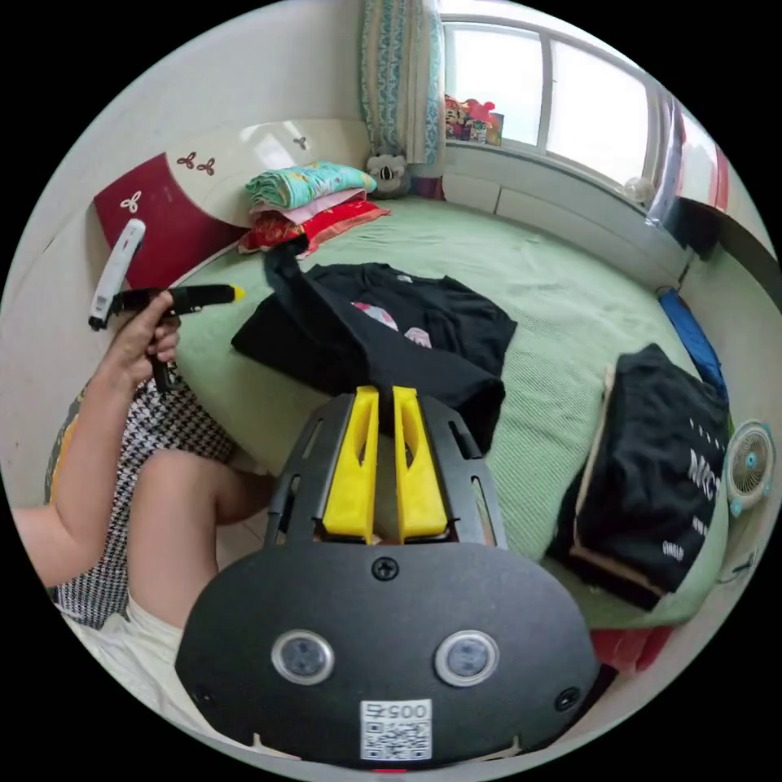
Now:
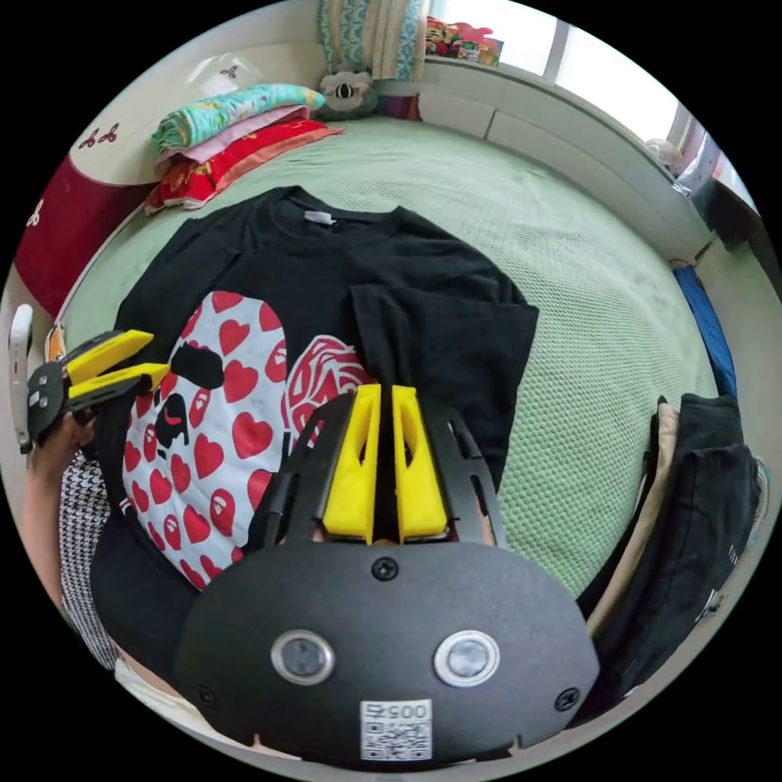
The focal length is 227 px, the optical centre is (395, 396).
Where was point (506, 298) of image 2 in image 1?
[500, 318]
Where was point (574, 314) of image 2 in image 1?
[543, 328]
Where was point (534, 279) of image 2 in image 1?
[518, 312]
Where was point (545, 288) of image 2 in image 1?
[524, 316]
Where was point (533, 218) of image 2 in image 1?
[522, 278]
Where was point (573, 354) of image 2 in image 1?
[540, 345]
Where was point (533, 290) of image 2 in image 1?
[516, 317]
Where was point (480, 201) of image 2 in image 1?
[487, 270]
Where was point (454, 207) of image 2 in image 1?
[472, 275]
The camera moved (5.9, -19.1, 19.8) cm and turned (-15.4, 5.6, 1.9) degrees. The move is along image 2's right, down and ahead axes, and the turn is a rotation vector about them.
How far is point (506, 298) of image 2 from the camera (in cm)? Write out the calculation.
In image 1: (500, 318)
Lens distortion: too large to triangulate
Estimated depth ≈ 23.2 cm
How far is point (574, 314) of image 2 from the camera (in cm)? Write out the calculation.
In image 1: (543, 328)
Lens distortion: too large to triangulate
Estimated depth ≈ 25.1 cm
